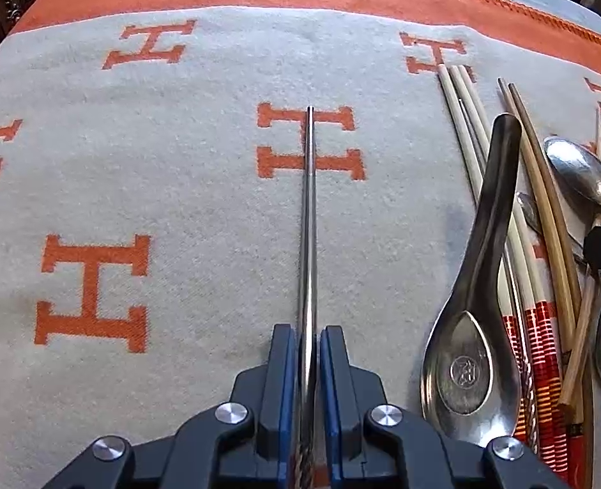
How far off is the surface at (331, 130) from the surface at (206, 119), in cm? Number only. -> 5.7
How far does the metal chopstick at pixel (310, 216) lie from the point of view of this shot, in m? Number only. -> 0.151
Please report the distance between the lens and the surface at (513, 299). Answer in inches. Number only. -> 5.5
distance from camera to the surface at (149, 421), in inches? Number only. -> 4.3
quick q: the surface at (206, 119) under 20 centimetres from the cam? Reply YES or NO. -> YES
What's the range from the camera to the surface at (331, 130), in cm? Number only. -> 17.4
